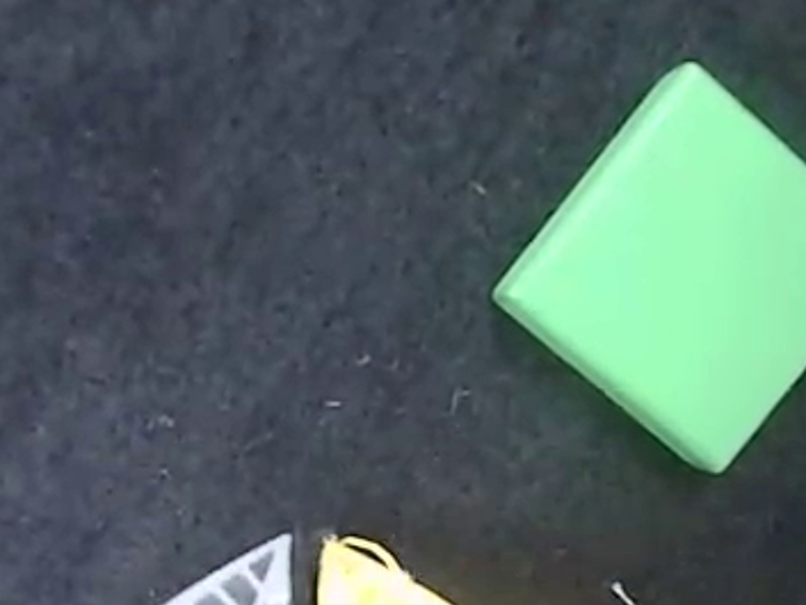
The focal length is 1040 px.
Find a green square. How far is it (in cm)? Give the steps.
Position in the image: (692, 275)
Opposite edges: (600, 387), (791, 154)
Size in pixels = sqrt((791 - 600)^2 + (387 - 154)^2) = 301 px
Actual size: about 3.5 cm
Distance from the camera = focal length * actual size / size in pixels = 1040 * 3.5 / 301 = 12.1 cm
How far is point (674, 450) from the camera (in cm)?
13.2
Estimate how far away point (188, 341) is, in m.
0.125
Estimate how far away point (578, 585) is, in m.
0.133
